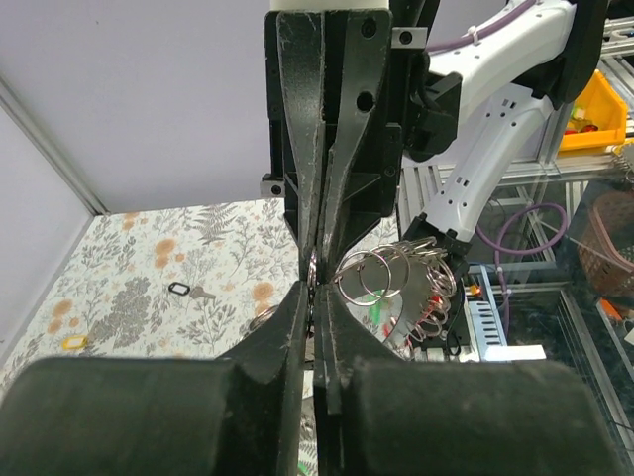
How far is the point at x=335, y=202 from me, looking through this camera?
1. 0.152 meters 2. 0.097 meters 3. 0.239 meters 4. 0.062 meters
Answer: 1
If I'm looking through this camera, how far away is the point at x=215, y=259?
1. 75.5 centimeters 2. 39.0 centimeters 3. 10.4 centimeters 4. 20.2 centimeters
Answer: 1
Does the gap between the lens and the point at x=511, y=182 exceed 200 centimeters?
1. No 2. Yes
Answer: 1
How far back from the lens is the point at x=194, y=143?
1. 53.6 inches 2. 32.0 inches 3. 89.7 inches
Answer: 2
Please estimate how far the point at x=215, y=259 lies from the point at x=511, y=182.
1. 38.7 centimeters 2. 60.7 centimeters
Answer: 2
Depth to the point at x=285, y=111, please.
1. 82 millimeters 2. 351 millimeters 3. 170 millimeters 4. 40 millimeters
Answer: 3
